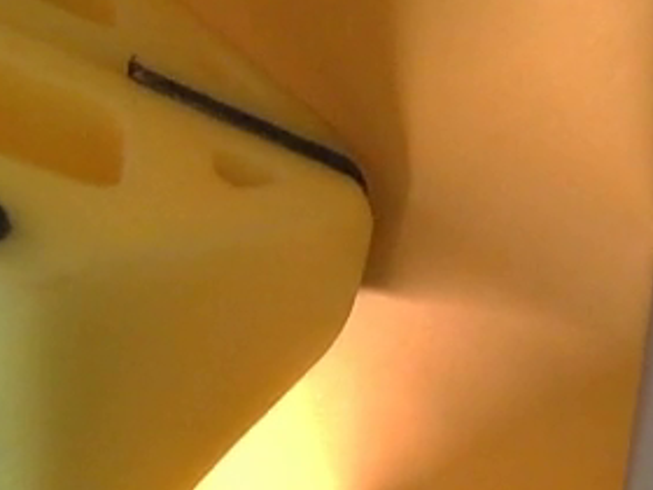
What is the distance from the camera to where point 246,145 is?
0.066 m

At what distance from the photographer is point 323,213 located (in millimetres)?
66

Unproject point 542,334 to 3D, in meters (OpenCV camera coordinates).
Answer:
(0.017, 0.007, 0.072)

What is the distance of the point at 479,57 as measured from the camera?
66 millimetres

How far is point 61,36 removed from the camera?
0.063 meters

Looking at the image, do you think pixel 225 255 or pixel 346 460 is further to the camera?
pixel 346 460

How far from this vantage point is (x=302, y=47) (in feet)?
0.248

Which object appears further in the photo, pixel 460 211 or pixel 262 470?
pixel 262 470

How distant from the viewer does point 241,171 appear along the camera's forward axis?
0.211 feet

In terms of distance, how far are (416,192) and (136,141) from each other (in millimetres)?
25

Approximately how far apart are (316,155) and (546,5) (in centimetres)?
2.1

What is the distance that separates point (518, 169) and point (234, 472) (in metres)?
0.051

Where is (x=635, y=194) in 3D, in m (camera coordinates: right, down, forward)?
(0.022, -0.004, 0.063)

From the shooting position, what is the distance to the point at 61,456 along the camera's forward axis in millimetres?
51

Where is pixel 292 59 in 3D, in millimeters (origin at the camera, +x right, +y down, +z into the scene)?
(-3, -16, 76)

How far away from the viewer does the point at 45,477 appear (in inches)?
1.99

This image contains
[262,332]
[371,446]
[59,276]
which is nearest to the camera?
[59,276]

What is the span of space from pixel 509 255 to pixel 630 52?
0.018 m

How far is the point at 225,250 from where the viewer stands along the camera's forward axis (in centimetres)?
5.6

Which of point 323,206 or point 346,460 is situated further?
point 346,460

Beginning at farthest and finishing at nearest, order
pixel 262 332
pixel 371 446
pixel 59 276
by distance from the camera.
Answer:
1. pixel 371 446
2. pixel 262 332
3. pixel 59 276
